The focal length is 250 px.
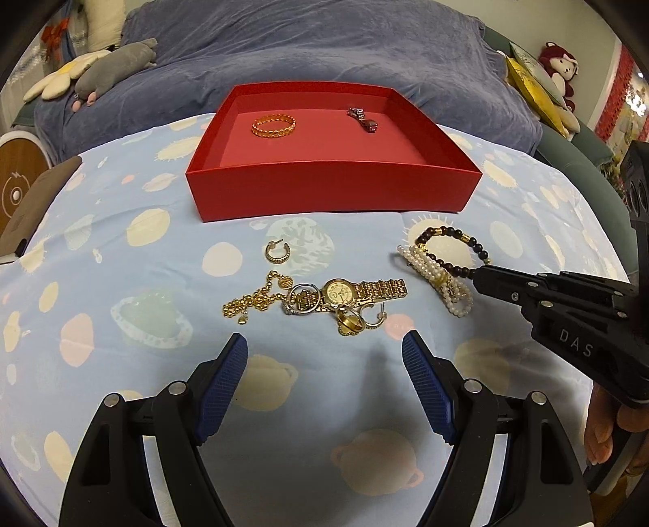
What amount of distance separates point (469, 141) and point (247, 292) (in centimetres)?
43.5

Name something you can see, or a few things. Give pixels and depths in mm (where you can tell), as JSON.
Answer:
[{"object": "blue blanket", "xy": [325, 49]}, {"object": "gold bangle", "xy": [274, 126]}, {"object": "dark bead bracelet", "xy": [454, 247]}, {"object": "red tray", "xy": [333, 191], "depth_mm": 182}, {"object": "gold chain", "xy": [256, 300]}, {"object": "small dark watch", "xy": [363, 120], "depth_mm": 300}]

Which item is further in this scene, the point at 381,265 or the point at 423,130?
the point at 423,130

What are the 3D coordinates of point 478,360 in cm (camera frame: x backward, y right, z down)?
(-14.4, 10.5, 6.1)

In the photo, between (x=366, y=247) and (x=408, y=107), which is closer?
(x=366, y=247)

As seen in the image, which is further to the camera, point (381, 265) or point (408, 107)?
point (408, 107)

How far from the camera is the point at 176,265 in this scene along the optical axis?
0.528ft

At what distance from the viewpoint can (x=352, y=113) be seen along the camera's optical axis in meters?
0.317

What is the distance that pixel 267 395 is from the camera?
124mm

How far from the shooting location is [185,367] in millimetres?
125

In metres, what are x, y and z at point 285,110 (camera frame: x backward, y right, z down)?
(-0.317, -0.061, -0.244)

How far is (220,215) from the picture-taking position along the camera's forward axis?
0.599ft

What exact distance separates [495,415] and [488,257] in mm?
183

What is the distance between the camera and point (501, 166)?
0.317 metres

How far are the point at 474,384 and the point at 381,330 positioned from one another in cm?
8.3

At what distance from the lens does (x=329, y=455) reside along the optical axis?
108mm

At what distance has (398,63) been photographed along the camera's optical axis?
0.692 metres

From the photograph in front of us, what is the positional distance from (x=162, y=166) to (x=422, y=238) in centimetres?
28.6
